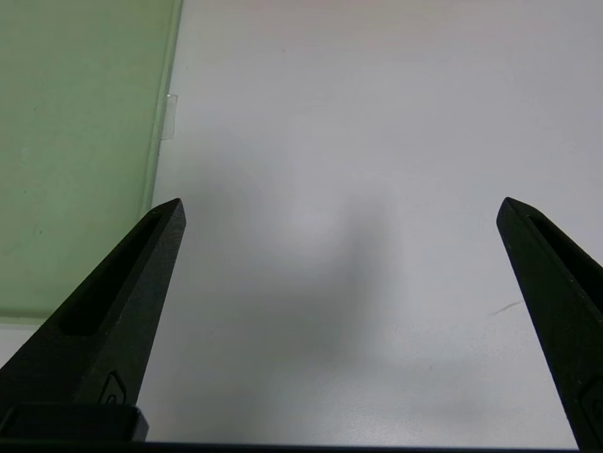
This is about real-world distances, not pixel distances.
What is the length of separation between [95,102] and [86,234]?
84 mm

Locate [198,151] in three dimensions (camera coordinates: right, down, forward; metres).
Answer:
(-0.061, -0.044, 0.243)

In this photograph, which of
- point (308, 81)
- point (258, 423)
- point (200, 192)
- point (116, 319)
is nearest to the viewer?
point (116, 319)

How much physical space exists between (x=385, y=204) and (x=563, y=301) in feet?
0.517

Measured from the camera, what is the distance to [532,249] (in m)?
0.093

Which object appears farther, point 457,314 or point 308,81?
point 308,81

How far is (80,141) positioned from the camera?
0.242 metres

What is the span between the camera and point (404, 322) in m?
0.216

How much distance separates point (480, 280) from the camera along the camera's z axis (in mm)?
223

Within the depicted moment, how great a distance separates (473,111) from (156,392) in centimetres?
24.3

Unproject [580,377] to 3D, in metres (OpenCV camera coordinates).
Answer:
(0.052, 0.028, 0.075)

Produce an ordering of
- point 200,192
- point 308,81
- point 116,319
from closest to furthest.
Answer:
point 116,319, point 200,192, point 308,81

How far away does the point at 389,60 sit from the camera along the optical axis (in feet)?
0.868

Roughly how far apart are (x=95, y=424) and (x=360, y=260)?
0.595 ft

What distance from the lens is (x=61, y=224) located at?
0.744ft

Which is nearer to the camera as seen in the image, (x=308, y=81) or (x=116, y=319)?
(x=116, y=319)

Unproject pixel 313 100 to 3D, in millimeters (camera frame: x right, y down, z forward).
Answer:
(8, -79, 255)

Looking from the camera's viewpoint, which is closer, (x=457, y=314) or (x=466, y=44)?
(x=457, y=314)

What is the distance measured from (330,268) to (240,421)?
0.294 feet

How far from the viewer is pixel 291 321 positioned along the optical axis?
215mm

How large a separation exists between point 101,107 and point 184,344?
5.95 inches

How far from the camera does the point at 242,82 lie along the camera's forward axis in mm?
258

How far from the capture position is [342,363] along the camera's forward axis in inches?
8.24
